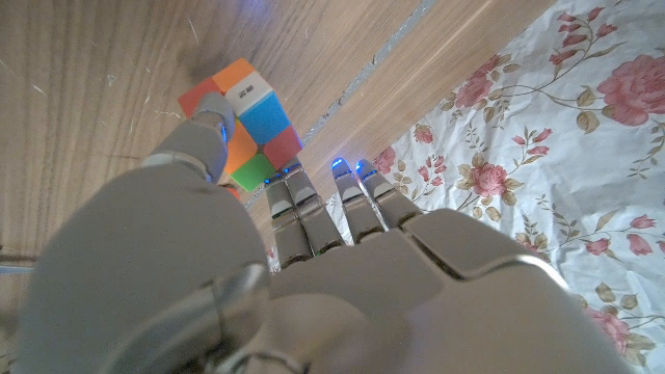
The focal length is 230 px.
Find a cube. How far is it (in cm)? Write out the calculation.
Pixel: (257, 169)
Endpoints: (239, 184), (268, 161)
Size in pixels = √((268 - 239)² + (184 - 161)²) = 37 px
Actual size ≈ 2.3 cm
Depth = focal length · actual size / size in pixels = 230 · 2.3 / 37 = 14.3 cm
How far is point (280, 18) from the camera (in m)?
0.178
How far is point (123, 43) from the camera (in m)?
0.142
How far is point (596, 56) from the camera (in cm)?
33.4
